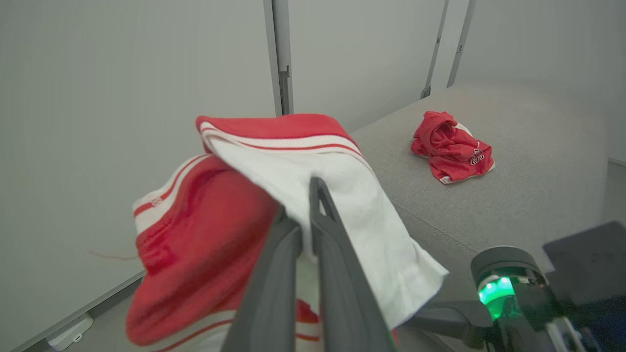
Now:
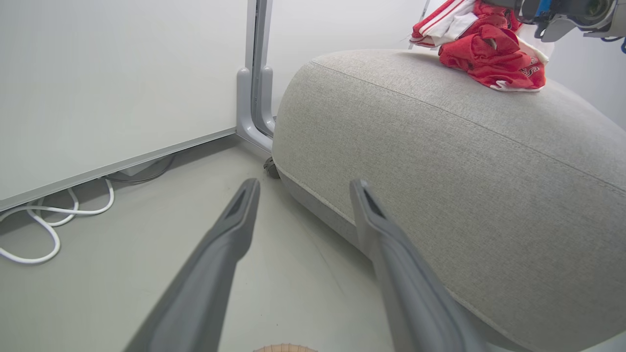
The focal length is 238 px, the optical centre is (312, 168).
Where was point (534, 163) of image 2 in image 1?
[453, 249]
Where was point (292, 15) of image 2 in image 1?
[310, 101]
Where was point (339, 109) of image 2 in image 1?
hidden
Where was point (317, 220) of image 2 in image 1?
hidden
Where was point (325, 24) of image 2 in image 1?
[339, 94]
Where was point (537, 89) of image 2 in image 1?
[481, 174]
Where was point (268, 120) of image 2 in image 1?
hidden
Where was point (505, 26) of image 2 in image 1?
[450, 132]
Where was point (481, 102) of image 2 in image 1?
[425, 200]
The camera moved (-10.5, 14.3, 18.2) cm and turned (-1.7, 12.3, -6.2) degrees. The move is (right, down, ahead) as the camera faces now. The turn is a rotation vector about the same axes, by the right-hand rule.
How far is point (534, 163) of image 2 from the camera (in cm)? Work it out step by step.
Same point in image 1: (453, 249)
Lens distortion: too large to triangulate
Estimated depth ≈ 23.9 cm
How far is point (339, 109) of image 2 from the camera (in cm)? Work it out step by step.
Same point in image 1: hidden, so can't triangulate
Estimated depth ≈ 35.8 cm
